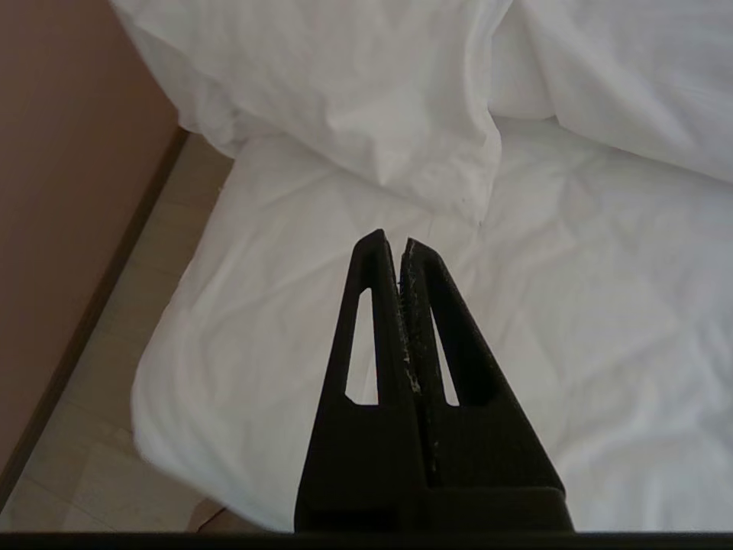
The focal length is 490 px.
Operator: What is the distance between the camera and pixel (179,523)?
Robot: 1.061 meters
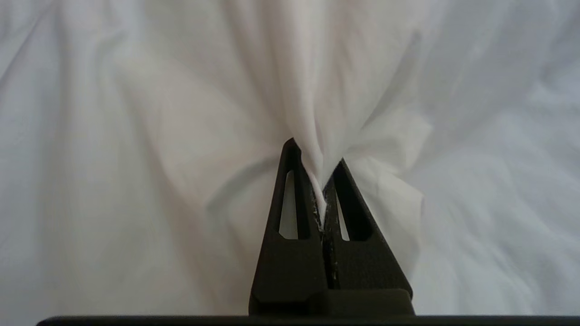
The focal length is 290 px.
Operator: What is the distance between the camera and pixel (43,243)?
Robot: 0.192 meters
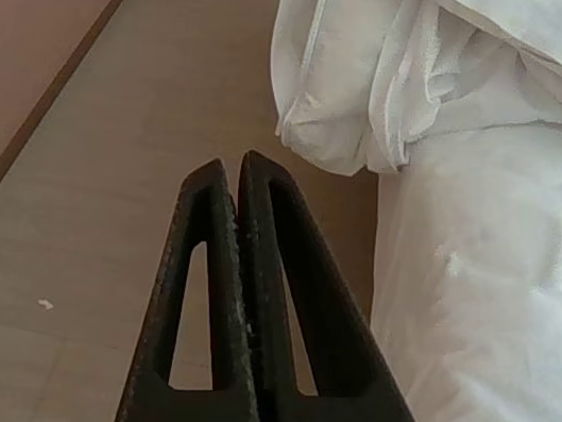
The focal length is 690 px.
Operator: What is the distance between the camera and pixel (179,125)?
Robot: 1.639 meters
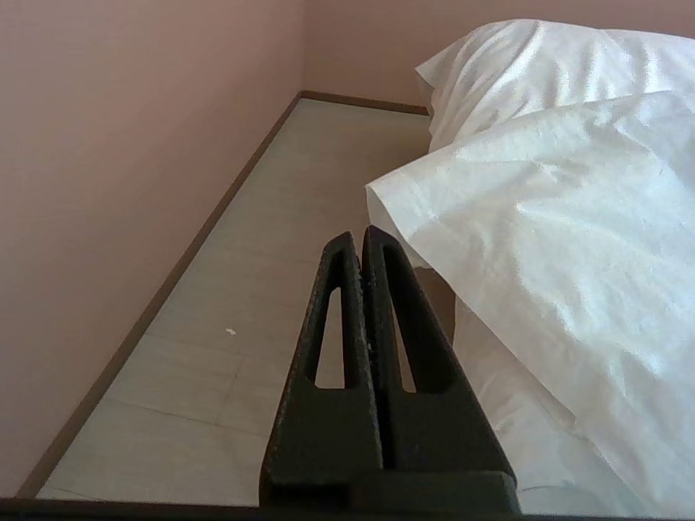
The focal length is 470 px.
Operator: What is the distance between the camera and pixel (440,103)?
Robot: 1.337 meters
